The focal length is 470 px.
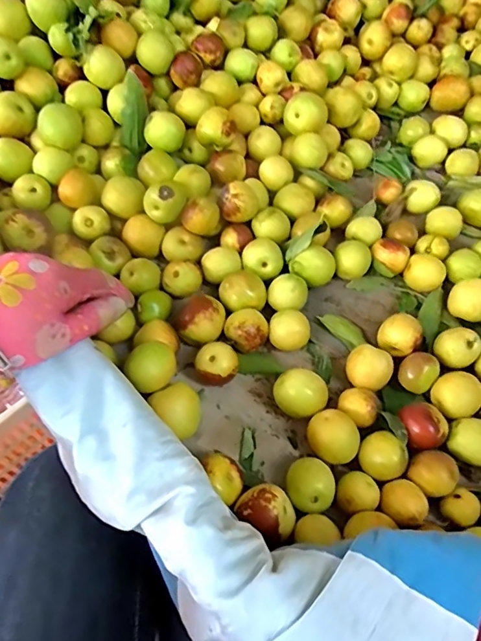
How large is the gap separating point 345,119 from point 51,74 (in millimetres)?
301

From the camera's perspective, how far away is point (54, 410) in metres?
0.285

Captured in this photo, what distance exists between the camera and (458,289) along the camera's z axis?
1.345ft

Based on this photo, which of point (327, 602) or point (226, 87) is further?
point (226, 87)

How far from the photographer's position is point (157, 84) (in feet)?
1.576

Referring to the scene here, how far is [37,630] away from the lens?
0.332 meters

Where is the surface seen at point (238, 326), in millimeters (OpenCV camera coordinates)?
(-2, 4, 381)

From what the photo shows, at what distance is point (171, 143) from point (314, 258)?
178 mm

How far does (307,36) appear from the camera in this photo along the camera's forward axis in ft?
1.748

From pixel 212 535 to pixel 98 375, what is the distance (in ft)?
0.399

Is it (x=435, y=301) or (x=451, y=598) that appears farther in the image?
(x=435, y=301)

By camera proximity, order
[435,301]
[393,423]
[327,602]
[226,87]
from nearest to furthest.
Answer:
[327,602]
[393,423]
[435,301]
[226,87]

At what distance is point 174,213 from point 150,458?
0.764 feet

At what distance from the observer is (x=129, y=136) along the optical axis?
0.451 m

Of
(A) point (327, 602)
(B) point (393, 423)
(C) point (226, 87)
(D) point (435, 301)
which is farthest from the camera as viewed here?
(C) point (226, 87)

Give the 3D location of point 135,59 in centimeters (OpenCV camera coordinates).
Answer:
(-10.6, -26.3, 47.2)

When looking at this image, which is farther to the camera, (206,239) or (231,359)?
(206,239)

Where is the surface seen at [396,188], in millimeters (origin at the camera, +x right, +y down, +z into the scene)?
(156, -132, 469)

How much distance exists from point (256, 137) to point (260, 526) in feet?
1.186

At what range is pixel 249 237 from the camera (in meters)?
0.441

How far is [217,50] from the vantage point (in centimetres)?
48.3

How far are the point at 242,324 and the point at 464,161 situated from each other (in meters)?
0.307

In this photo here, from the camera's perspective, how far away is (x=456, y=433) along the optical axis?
1.133 feet
